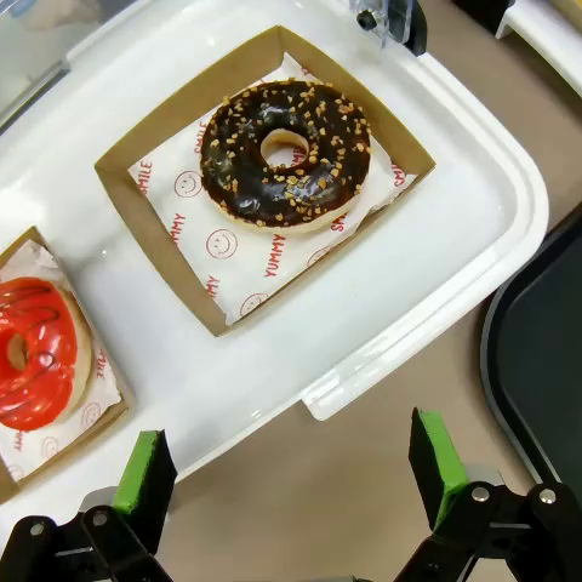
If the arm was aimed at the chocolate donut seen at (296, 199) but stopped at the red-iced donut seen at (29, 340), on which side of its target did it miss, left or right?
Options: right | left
left
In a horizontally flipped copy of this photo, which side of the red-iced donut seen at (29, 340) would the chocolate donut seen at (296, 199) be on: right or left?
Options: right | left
left
